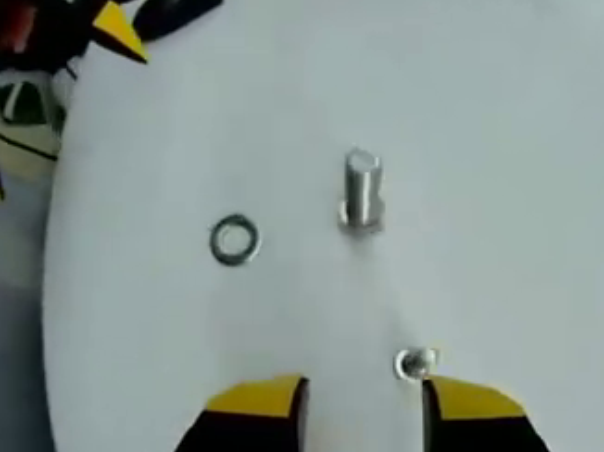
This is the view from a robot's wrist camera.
With the small washer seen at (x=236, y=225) as the fixed target, is the mouse moved down or up in the image?
(A) down
(B) up
Answer:
(A)
Quick check: is the small washer less than 3 inches wide?
(A) Yes
(B) No
Answer:
(A)
Choose right or left: which way should the mouse move to be centred horizontally in this photo?
(A) left
(B) right
Answer:
(B)
